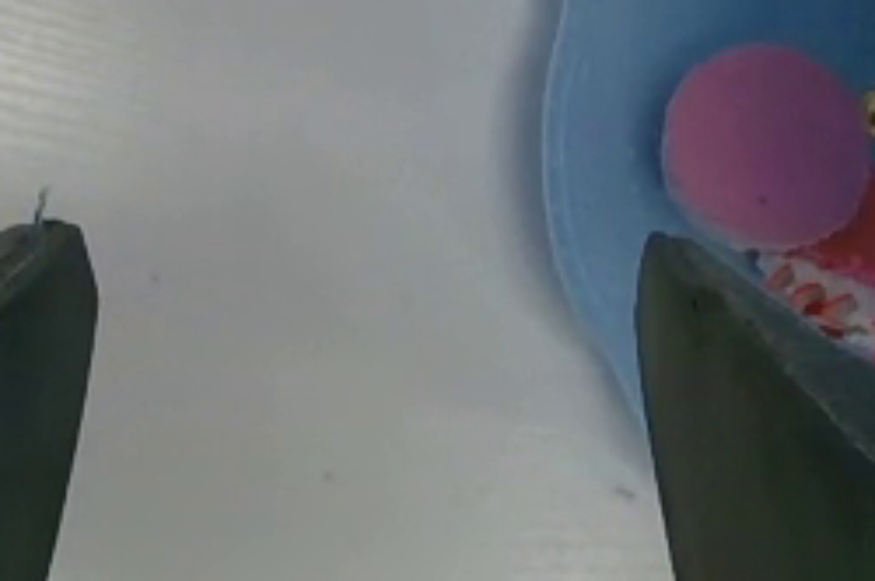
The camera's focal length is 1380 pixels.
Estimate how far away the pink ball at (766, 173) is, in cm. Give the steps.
Physical size ≈ 5.4 cm
Edge pixels: (766, 47), (766, 250)
Size in pixels = 250 - 47 = 203 px
Depth = focal length * physical size / size in pixels = 1380 * 5.4 / 203 = 36.7 cm
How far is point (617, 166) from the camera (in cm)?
37.4
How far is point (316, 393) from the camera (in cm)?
34.9
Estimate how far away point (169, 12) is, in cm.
33.3
